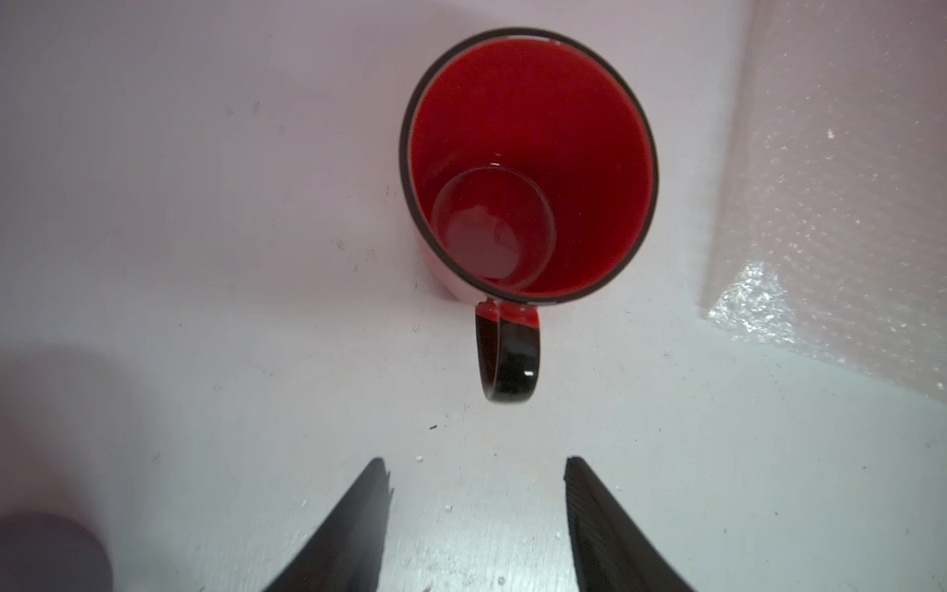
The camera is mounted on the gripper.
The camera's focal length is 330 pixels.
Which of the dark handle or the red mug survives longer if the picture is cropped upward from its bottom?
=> The red mug.
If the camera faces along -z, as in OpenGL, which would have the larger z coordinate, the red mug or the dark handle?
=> The dark handle.
